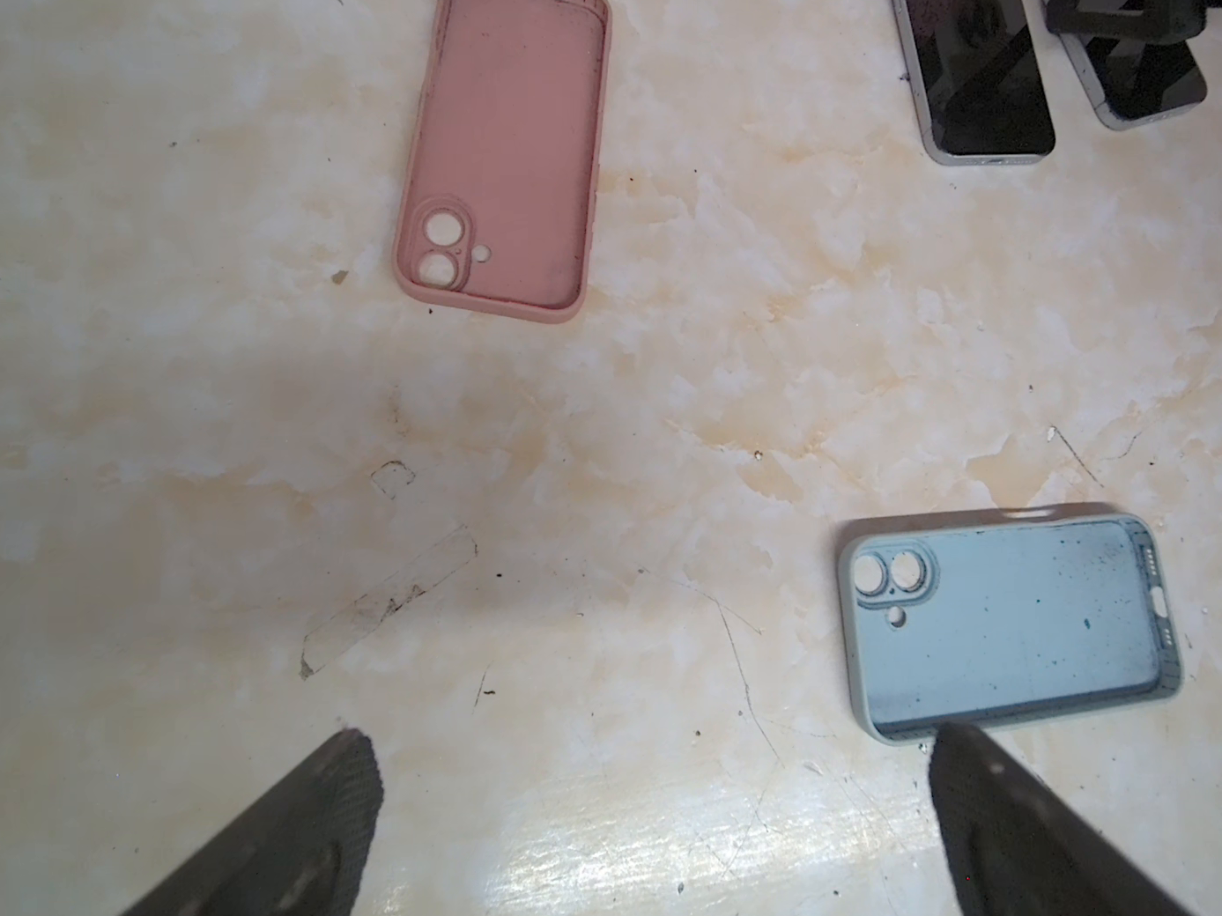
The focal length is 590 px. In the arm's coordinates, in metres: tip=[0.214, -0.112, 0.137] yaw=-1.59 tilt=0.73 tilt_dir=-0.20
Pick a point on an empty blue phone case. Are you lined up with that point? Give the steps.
Empty blue phone case: pixel (1003, 624)
Going straight down, the gripper lands at: (590, 671)
Gap right in the picture ≈ 0.173 m
Gap up in the picture ≈ 0.012 m
Picture right, in the arm's axes = (cos(yaw), sin(yaw)) = (cos(-1.59), sin(-1.59)) = (-0.019, -1.000)
Picture up, in the arm's axes = (-sin(yaw), cos(yaw)) = (1.000, -0.019)
Move = gap right · picture right + gap up · picture up = 0.173 · (-0.019, -1.000) + 0.012 · (1.000, -0.019) = (0.009, -0.173) m
New position = tip + move = (0.214, -0.112) + (0.009, -0.173) = (0.223, -0.285) m
Distance to move = √(0.009² + (-0.173)²) = 0.173 m
Lined up (within 0.02 m)? 0.173 ≥ 0.02, so no
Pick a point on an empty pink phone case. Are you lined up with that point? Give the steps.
Empty pink phone case: pixel (503, 139)
Going straight down, the gripper lands at: (590, 671)
Gap right in the picture ≈ -0.041 m
Gap up in the picture ≈ 0.201 m
Picture right, in the arm's axes = (cos(yaw), sin(yaw)) = (cos(-1.59), sin(-1.59)) = (-0.019, -1.000)
Picture up, in the arm's axes = (-sin(yaw), cos(yaw)) = (1.000, -0.019)
Move = gap right · picture right + gap up · picture up = -0.041 · (-0.019, -1.000) + 0.201 · (1.000, -0.019) = (0.202, 0.037) m
New position = tip + move = (0.214, -0.112) + (0.202, 0.037) = (0.416, -0.075) m
Distance to move = √(0.202² + 0.037²) = 0.205 m
Lined up (within 0.02 m)? 0.205 ≥ 0.02, so no
